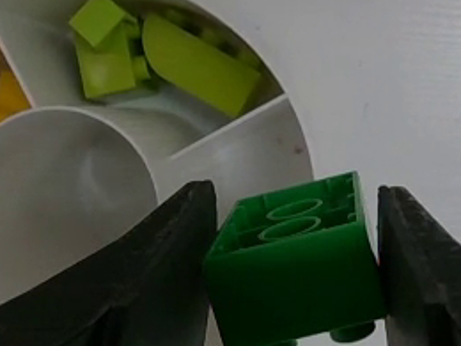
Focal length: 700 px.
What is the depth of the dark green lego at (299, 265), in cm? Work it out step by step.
True span ≈ 2.9 cm
Edges: (208, 288), (371, 247)
Span in pixels = sqrt((371 - 208)^2 + (288 - 247)^2) = 168 px
Depth = focal length * true span / span in pixels = 700 * 2.9 / 168 = 12.1 cm
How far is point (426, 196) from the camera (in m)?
0.310
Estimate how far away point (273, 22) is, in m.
0.312
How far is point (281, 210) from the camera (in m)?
0.147
